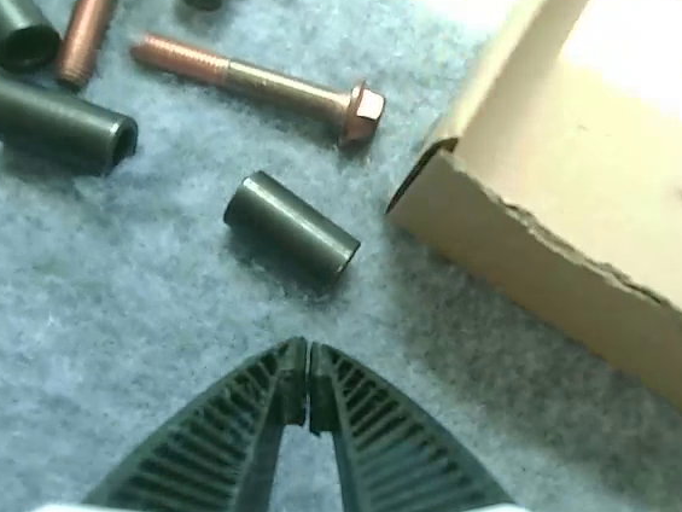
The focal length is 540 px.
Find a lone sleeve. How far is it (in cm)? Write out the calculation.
Pixel: (292, 227)
Endpoints: (235, 191), (343, 271)
Size in pixels = √((343 − 235)² + (271 − 191)²) = 134 px
Physical size ≈ 3.5 cm
Distance = focal length × physical size / size in pixels = 540 × 3.5 / 134 = 14.1 cm
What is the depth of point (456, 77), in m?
0.17
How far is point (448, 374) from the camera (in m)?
0.15
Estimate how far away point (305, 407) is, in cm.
11.8
